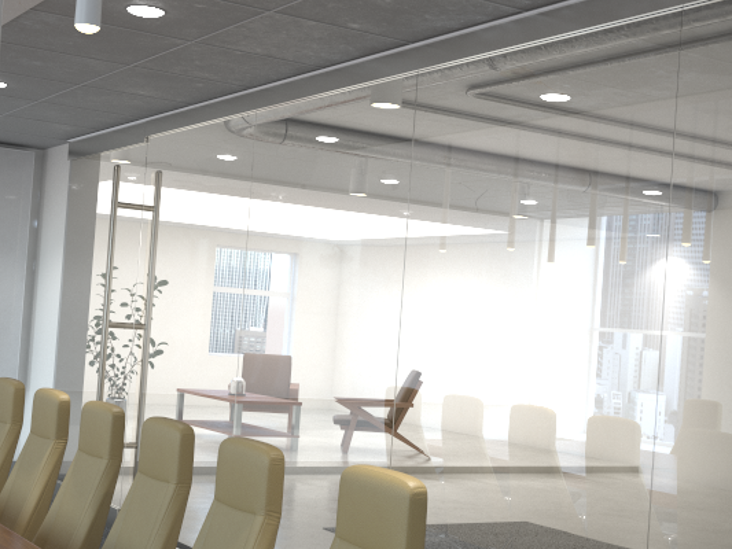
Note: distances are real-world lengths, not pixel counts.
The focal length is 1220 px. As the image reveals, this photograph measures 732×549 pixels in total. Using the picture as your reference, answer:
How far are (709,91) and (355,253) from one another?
2796 mm

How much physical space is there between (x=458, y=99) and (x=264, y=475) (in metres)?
2.90

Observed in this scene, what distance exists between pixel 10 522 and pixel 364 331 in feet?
7.45

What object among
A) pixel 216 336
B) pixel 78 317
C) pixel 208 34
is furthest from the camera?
pixel 78 317

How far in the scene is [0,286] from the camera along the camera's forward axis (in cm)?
1248

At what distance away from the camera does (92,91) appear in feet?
30.3

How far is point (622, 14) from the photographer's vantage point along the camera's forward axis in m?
5.58

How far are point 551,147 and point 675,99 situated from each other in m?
0.80

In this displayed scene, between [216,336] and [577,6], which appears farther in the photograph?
[216,336]

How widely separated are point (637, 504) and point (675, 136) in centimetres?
160

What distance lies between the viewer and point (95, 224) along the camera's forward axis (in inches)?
445

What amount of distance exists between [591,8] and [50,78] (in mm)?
4559

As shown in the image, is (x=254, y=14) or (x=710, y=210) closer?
(x=710, y=210)

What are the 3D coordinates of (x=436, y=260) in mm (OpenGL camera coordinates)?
(384, 78, -6692)

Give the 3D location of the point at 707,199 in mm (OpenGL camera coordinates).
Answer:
(1424, 311, -5097)

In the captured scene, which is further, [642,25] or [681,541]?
[642,25]

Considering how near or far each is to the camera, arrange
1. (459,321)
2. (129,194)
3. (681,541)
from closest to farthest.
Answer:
(681,541), (459,321), (129,194)

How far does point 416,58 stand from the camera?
22.8ft

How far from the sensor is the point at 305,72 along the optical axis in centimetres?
798

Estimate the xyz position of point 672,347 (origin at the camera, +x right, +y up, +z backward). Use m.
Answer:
(1.30, -0.31, -5.19)

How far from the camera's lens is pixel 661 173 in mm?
5333

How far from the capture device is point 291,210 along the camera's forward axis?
8.12 meters

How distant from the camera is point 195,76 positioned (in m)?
8.37
